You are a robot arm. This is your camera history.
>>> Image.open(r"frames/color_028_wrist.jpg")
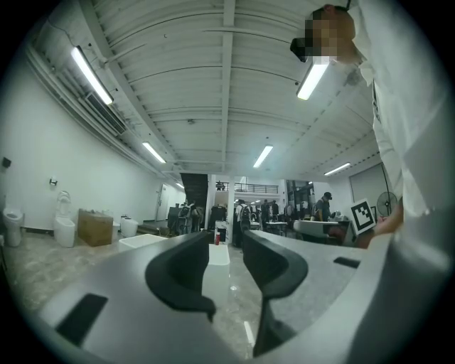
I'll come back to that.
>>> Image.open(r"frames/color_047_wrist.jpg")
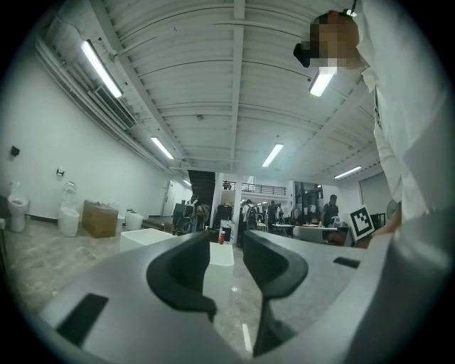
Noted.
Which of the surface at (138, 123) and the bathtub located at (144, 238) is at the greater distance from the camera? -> the surface at (138, 123)
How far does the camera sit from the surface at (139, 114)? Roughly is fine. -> 190 cm
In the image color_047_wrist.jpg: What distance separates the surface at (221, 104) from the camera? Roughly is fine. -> 176 cm
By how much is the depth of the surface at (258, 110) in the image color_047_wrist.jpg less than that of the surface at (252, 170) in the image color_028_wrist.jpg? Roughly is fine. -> 266 cm
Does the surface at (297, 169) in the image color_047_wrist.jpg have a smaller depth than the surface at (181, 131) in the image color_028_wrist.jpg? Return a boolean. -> false
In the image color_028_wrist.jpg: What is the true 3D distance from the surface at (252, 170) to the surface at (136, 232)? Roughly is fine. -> 500 cm
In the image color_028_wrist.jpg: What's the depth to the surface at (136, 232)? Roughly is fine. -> 280 cm
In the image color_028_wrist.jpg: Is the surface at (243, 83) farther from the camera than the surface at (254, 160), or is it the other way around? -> the surface at (254, 160)
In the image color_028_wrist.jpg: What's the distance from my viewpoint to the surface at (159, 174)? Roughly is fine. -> 443 cm
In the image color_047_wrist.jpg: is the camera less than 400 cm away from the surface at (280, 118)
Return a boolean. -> true
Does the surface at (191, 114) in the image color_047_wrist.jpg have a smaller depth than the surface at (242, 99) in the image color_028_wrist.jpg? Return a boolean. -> false
